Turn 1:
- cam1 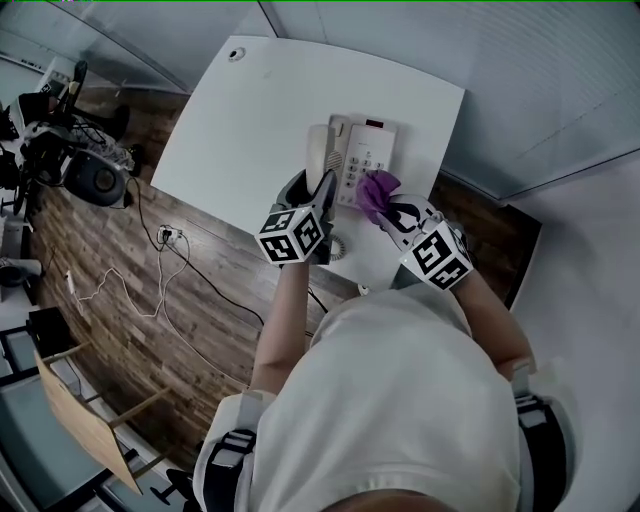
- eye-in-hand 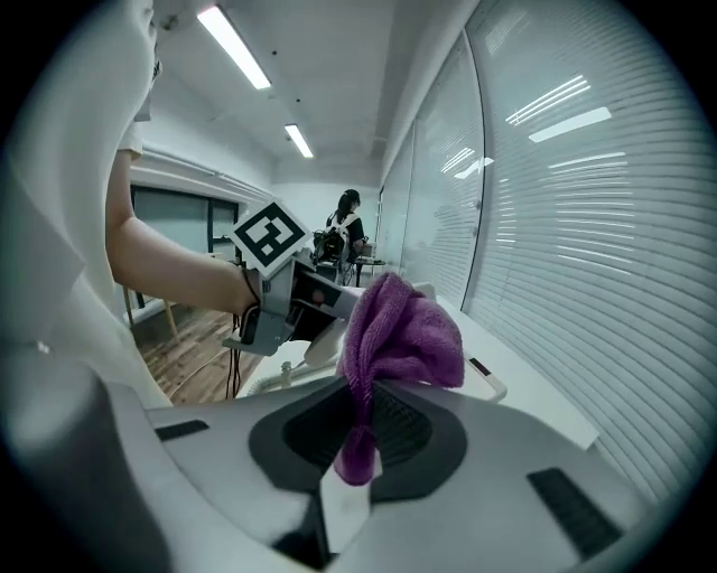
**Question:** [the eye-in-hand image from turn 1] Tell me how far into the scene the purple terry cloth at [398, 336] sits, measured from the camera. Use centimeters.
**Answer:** The camera is 10.3 centimetres from the purple terry cloth at [398, 336].

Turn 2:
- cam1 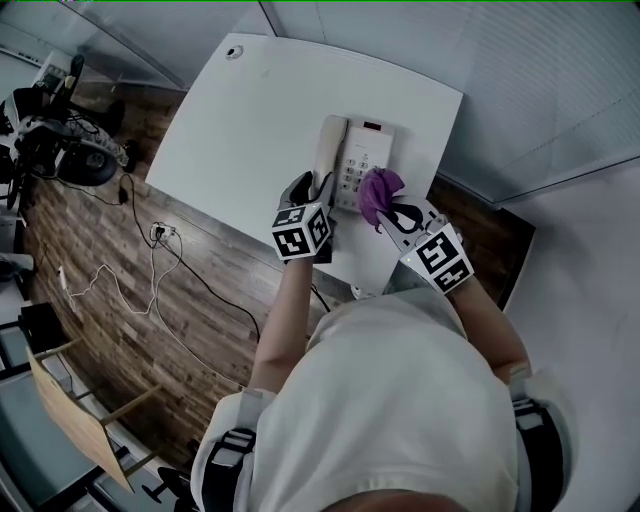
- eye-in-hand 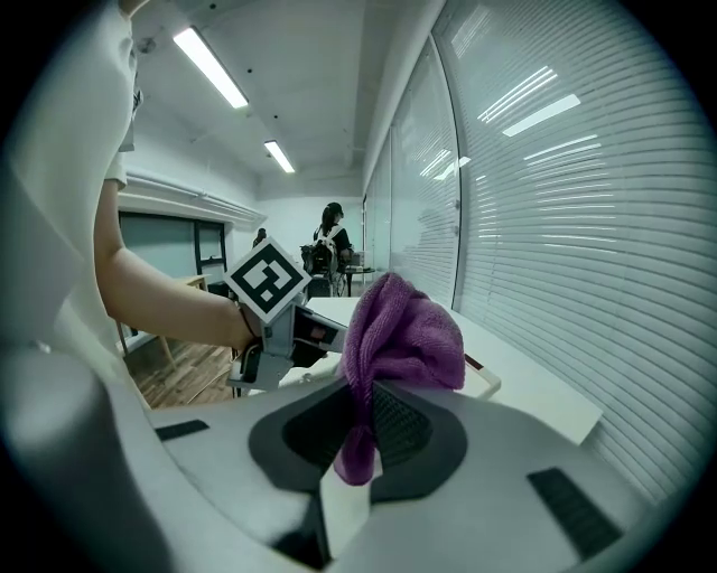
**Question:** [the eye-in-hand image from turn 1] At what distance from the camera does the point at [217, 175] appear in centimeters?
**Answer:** Depth: 190.0 centimetres.

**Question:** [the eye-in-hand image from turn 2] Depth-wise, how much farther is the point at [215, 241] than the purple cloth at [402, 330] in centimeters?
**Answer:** 290.1 centimetres behind.

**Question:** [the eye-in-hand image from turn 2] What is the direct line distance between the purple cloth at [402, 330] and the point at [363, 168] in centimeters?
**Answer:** Around 461.8 centimetres.

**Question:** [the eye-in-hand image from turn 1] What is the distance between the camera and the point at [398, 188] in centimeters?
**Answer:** Around 201.9 centimetres.

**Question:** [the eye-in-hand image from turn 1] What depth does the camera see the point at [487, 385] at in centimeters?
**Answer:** Looks like 17.4 centimetres.

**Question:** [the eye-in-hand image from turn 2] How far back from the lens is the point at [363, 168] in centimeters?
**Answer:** 364.7 centimetres or so.

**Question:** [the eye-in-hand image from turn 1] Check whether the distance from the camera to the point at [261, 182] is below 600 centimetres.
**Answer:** yes

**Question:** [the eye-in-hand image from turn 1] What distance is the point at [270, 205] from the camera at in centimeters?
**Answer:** Depth: 14.9 centimetres.

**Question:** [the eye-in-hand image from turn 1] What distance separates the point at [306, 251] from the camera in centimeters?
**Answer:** 16.4 centimetres or so.

